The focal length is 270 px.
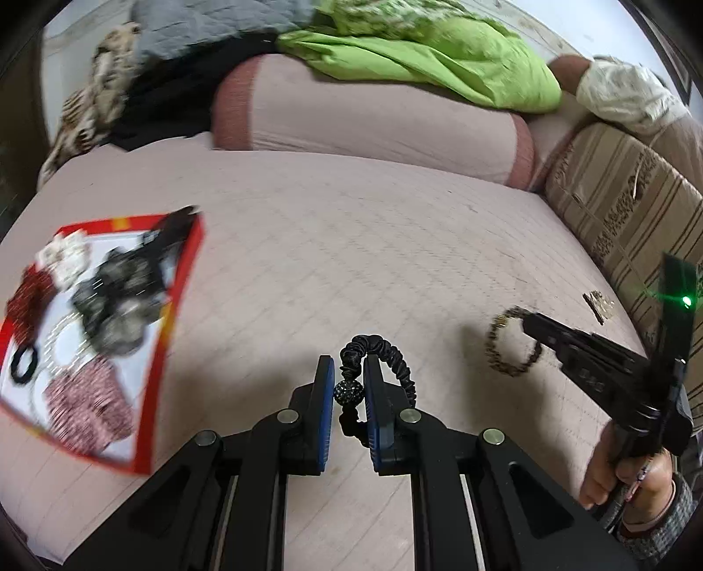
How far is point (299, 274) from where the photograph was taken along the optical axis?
0.27m

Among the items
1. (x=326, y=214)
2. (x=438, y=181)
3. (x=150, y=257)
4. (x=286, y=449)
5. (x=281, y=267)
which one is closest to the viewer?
(x=286, y=449)

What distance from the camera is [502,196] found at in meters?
0.51

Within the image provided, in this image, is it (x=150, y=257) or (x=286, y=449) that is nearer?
(x=286, y=449)

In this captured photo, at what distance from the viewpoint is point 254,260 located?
0.27 metres

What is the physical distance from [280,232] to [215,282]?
99 mm

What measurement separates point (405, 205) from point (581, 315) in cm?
33.3

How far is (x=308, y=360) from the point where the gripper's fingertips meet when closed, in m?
0.09

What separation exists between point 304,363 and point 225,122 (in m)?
0.52

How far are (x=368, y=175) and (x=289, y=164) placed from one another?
5.43 inches

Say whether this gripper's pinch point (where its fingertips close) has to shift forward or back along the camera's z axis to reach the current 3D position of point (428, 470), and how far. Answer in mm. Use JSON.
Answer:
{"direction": "back", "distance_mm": 75}

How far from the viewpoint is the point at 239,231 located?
0.959 feet

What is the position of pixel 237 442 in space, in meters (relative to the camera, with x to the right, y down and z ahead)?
(-0.035, 0.046, 0.069)

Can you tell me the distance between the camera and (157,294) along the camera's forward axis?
187mm

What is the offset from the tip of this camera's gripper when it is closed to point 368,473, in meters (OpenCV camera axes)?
(0.013, 0.091, 0.029)

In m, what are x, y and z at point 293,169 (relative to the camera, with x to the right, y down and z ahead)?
(-0.094, -0.207, 0.410)

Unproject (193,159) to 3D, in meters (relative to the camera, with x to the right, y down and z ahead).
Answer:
(-0.300, -0.257, 0.406)

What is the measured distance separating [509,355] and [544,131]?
2.297ft

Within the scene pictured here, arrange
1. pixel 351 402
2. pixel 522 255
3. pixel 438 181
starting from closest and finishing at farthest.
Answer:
pixel 351 402 < pixel 522 255 < pixel 438 181

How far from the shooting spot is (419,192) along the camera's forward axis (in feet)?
1.39

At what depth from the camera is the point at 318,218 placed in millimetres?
330

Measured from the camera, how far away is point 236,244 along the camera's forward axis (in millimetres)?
279

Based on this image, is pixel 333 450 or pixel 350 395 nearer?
pixel 350 395

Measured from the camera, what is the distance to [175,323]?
20.4cm

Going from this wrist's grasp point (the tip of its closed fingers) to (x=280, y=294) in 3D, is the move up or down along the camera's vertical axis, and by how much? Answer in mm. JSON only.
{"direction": "up", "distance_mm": 34}

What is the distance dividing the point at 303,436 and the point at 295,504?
0.12 metres
